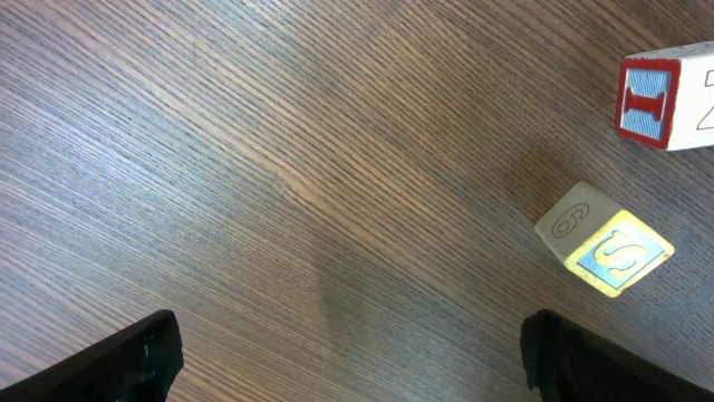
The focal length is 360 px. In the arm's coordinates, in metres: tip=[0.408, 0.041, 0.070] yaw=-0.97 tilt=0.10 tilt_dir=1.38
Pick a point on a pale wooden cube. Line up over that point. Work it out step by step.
Pale wooden cube: at (608, 247)
Going straight down, the gripper lands at: (367, 209)
Gap right in the image ≈ 0.092 m
Gap up in the image ≈ 0.001 m
Image right, in the arm's axes = (cos(yaw), sin(yaw)) = (cos(-0.97), sin(-0.97)) = (0.565, -0.825)
Image up, in the arm's axes = (-sin(yaw), cos(yaw)) = (0.825, 0.565)
Move = gap right × image right + gap up × image up = 0.092 × (0.565, -0.825) + 0.001 × (0.825, 0.565) = (0.053, -0.075) m
Target = tip + move = (0.408, 0.041) + (0.053, -0.075) = (0.461, -0.034) m
Distance to move = √(0.053² + (-0.075)²) = 0.092 m
Lined up already (within 0.02 m)? 0.092 ≥ 0.02, so no
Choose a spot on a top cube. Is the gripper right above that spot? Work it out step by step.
Top cube: at (665, 96)
Going straight down, the gripper lands at: (367, 209)
Gap right in the image ≈ 0.098 m
Gap up in the image ≈ 0.056 m
Image right, in the arm's axes = (cos(yaw), sin(yaw)) = (cos(-0.97), sin(-0.97)) = (0.565, -0.825)
Image up, in the arm's axes = (-sin(yaw), cos(yaw)) = (0.825, 0.565)
Move = gap right × image right + gap up × image up = 0.098 × (0.565, -0.825) + 0.056 × (0.825, 0.565) = (0.102, -0.049) m
Target = tip + move = (0.408, 0.041) + (0.102, -0.049) = (0.510, -0.008) m
Distance to move = √(0.102² + (-0.049)²) = 0.113 m
Lined up (within 0.02 m)? 0.113 ≥ 0.02, so no
